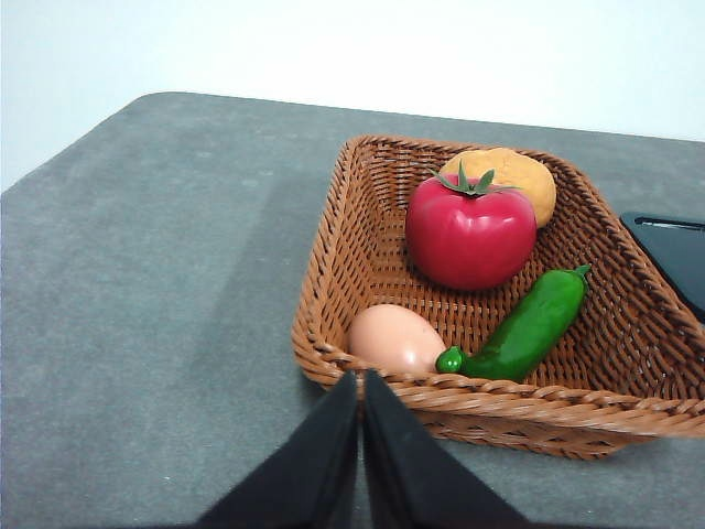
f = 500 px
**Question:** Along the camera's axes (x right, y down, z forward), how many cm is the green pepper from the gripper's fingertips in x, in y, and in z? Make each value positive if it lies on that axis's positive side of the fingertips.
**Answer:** (9.1, 0.3, 15.1)

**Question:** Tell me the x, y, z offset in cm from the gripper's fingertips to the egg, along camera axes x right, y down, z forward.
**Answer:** (1.5, 0.6, 11.8)

